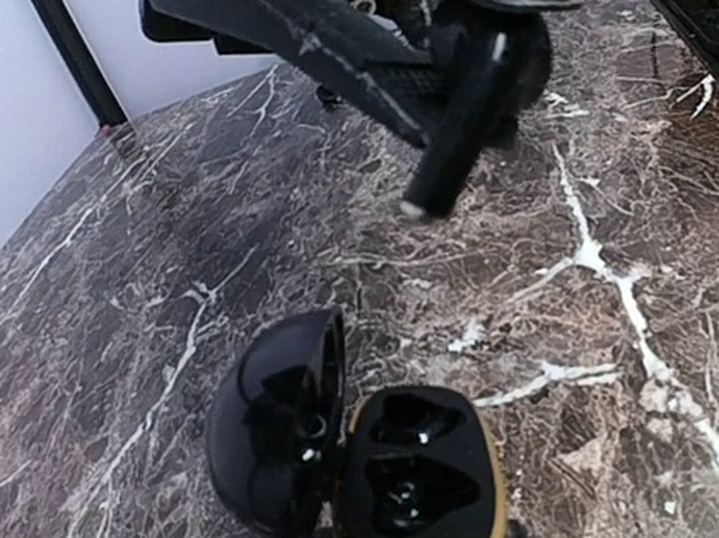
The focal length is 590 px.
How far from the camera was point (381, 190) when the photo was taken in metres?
0.36

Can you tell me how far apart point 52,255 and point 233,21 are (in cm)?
49.8

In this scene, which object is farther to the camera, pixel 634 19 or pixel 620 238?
pixel 634 19

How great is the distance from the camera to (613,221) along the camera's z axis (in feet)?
0.87

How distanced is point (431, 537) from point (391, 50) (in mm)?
62

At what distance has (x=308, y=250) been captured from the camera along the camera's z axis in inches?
13.67

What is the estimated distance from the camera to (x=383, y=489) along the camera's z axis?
0.07 metres

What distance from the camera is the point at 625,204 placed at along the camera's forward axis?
10.69 inches

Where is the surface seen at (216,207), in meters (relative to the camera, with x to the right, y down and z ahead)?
(-0.109, -0.046, 0.436)

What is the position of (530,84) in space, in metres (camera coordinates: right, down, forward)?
(0.020, -0.022, 0.064)

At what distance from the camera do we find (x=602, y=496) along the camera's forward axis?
6.87 inches

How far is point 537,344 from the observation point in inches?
9.19

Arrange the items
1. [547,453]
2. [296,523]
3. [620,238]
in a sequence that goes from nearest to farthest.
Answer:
[296,523], [547,453], [620,238]

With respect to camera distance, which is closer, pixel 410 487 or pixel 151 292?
pixel 410 487

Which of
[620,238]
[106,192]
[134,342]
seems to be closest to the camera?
[620,238]

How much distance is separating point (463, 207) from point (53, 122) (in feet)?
2.13

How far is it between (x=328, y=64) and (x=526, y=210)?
0.24 metres

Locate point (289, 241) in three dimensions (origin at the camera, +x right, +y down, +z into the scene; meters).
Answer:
(-0.043, -0.017, 0.361)

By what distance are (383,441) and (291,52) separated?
5.9 centimetres

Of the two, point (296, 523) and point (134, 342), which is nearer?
point (296, 523)

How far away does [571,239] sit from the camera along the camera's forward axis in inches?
10.61

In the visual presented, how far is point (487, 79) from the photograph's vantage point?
59mm

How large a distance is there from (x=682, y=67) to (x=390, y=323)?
0.892 feet
